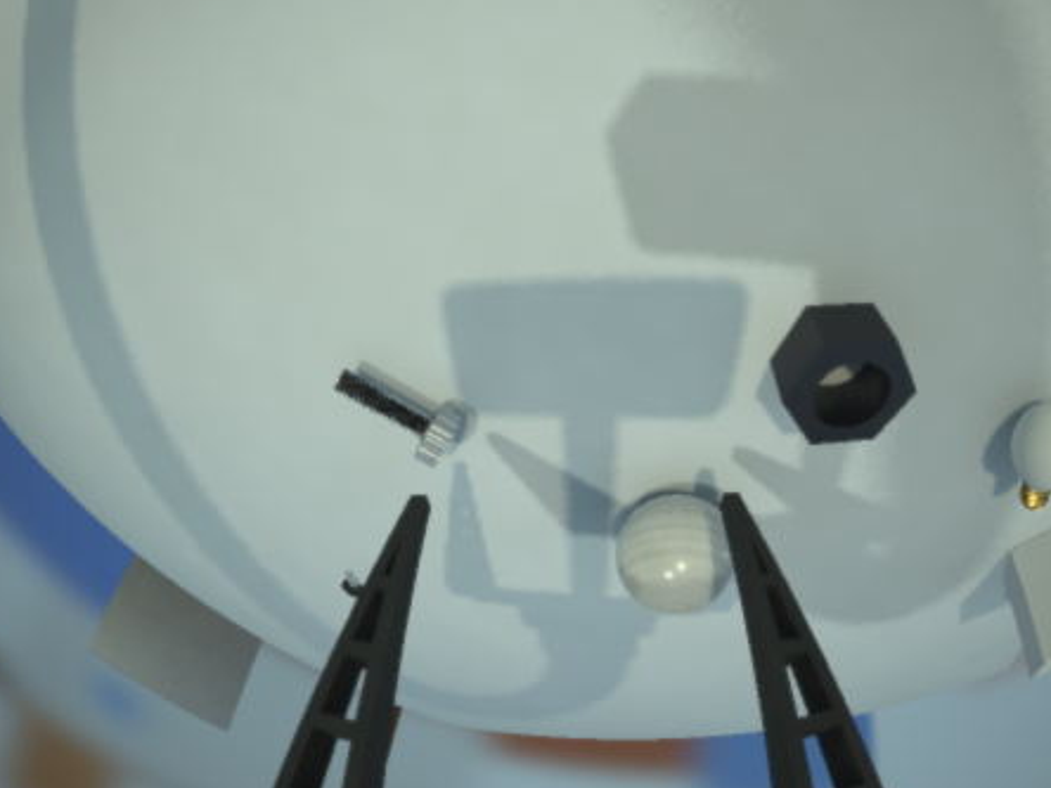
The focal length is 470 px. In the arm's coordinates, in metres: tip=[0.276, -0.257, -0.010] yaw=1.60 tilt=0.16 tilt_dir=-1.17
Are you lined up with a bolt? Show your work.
Bolt: pixel (396, 410)
Going straight down, the gripper lands at: (590, 417)
Gap right in the picture: about -0.058 m
Gap up in the picture: about 0.006 m
Picture right, in the arm's axes = (cos(yaw), sin(yaw)) = (cos(1.60), sin(1.60)) = (-0.029, 1.000)
Picture up, in the arm's axes = (-sin(yaw), cos(yaw)) = (-1.000, -0.029)
Move = gap right * picture right + gap up * picture up = -0.058 * (-0.029, 1.000) + 0.006 * (-1.000, -0.029) = (-0.004, -0.058) m
Goal = tip + move = (0.276, -0.257) + (-0.004, -0.058) = (0.272, -0.315) m
Length of the move = sqrt((-0.004)^2 + (-0.058)^2) = 0.058 m
Lined up (within 0.02 m)? 0.058 >= 0.02, so no
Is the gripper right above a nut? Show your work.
Nut: pixel (855, 396)
Going straight down, the gripper lands at: (590, 417)
Gap right in the picture: about 0.073 m
Gap up in the picture: about 0.024 m
Picture right, in the arm's axes = (cos(yaw), sin(yaw)) = (cos(1.60), sin(1.60)) = (-0.029, 1.000)
Picture up, in the arm's axes = (-sin(yaw), cos(yaw)) = (-1.000, -0.029)
Move = gap right * picture right + gap up * picture up = 0.073 * (-0.029, 1.000) + 0.024 * (-1.000, -0.029) = (-0.026, 0.072) m
Goal = tip + move = (0.276, -0.257) + (-0.026, 0.072) = (0.250, -0.185) m
Length of the move = sqrt((-0.026)^2 + 0.072^2) = 0.077 m
Lined up (within 0.02 m)? 0.077 >= 0.02, so no
